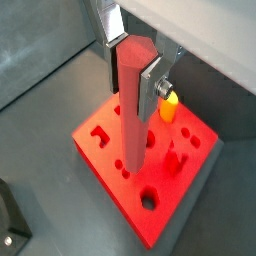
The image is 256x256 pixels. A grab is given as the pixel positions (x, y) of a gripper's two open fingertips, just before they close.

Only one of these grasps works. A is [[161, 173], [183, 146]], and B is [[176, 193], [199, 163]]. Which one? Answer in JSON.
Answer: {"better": "A", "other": "misses"}

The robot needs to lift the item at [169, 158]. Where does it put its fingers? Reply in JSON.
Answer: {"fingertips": [[155, 146], [196, 174]]}

